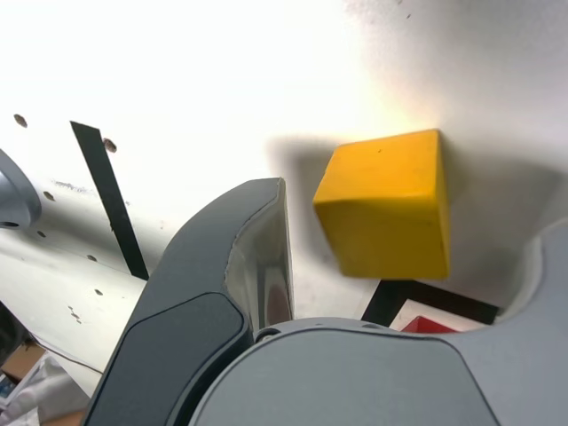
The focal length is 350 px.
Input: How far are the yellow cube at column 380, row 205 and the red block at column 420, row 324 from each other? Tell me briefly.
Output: 12.9 cm
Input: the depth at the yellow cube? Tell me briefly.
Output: Roughly 10.9 cm from the viewpoint.
